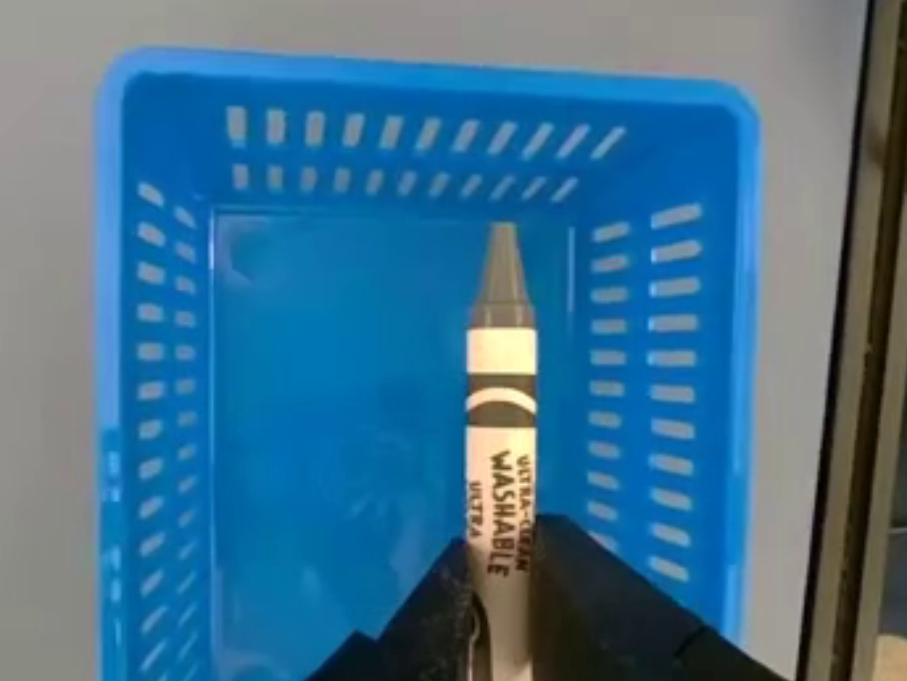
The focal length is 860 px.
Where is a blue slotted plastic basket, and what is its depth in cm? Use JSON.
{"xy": [309, 178], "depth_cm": 17.7}
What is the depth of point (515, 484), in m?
0.10
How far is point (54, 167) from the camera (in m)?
0.19
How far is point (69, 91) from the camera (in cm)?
18.7
